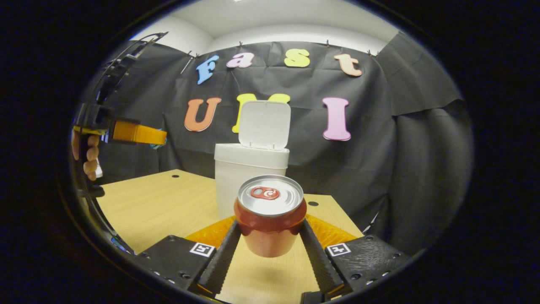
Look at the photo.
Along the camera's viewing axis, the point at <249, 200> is 10.6 centimeters out.
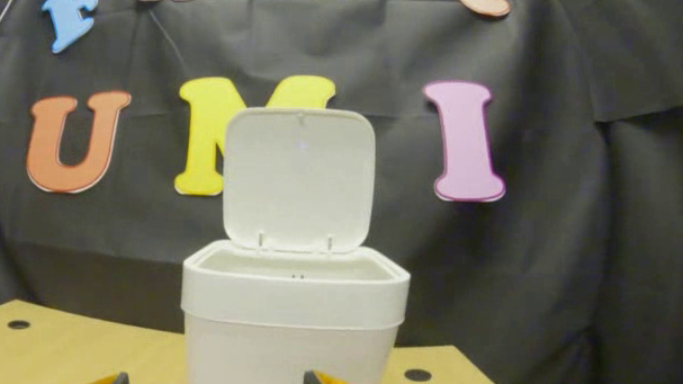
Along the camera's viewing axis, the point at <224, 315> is 26.3 centimeters out.
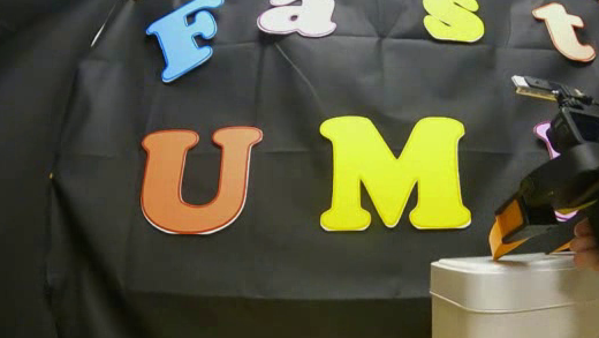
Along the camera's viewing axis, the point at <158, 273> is 73.9 centimeters out.
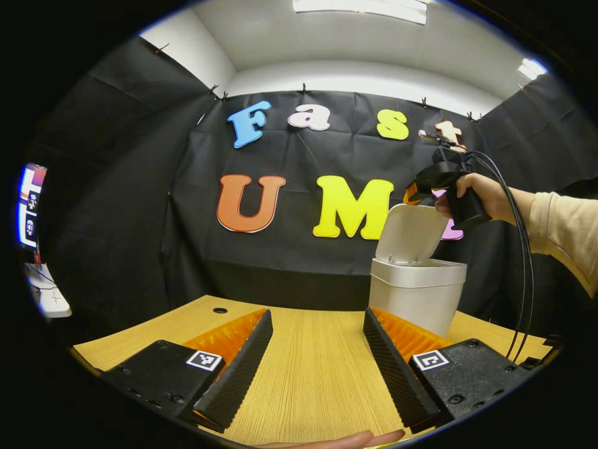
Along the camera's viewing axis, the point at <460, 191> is 22.5 centimeters out.
